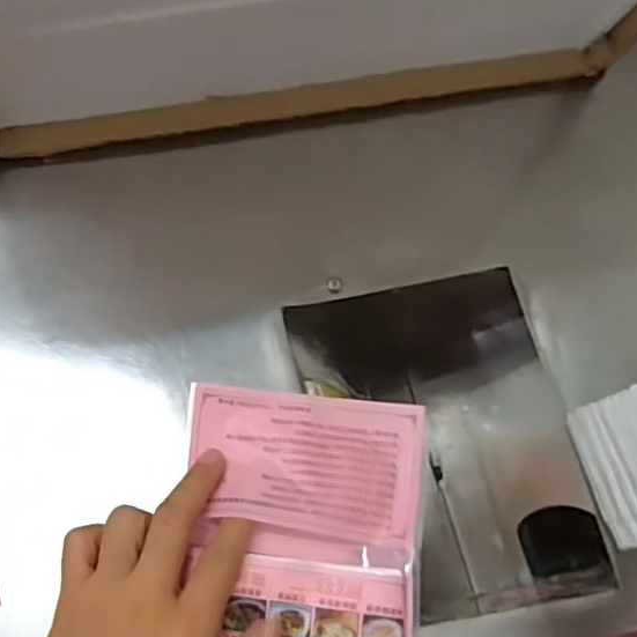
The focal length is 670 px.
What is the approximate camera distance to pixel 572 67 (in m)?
0.461

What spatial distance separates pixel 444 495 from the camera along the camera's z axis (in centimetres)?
52.1

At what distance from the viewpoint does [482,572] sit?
1.641 feet

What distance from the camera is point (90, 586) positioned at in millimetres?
277

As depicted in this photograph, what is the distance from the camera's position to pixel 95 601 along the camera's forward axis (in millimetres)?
272

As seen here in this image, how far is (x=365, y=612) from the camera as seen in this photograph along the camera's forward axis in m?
0.308

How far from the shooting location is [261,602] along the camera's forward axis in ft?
0.991

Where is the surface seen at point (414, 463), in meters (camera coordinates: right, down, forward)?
(0.043, 0.075, 0.350)

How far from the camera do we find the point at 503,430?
1.708 feet

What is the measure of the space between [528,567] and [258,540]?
9.66 inches

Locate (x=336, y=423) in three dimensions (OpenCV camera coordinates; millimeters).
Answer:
(6, 57, 355)

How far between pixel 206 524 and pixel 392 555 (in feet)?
0.295

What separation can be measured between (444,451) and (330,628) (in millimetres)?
248

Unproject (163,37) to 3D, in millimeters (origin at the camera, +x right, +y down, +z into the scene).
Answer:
(-87, -148, 371)

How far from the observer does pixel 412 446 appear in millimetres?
355
